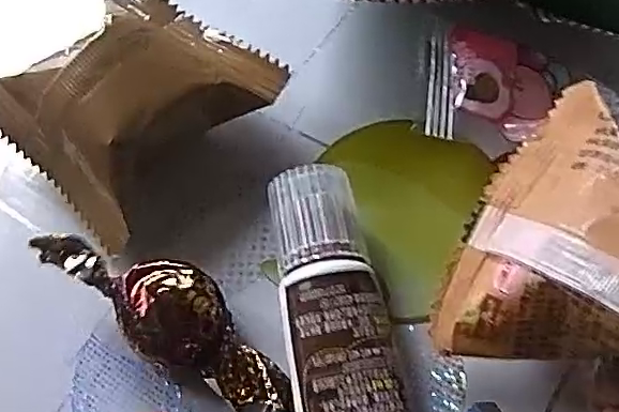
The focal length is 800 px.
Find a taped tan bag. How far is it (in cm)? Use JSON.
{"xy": [615, 289], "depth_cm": 14.2}
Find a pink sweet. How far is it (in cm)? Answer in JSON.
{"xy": [487, 80], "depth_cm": 19.1}
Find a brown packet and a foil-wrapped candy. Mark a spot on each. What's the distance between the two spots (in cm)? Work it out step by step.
Brown packet: at (122, 107), depth ≈ 17.7 cm
Foil-wrapped candy: at (175, 316), depth ≈ 17.3 cm
Offset across the image ≈ 5.0 cm
Depth offset = 17.7 - 17.3 = 0.4 cm
Straight-line distance = √(offset across the image² + depth offset²) = √(5.0² + 0.4²) = 5.0 cm
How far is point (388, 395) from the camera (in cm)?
16.0
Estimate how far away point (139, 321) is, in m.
0.173
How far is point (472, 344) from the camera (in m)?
0.165
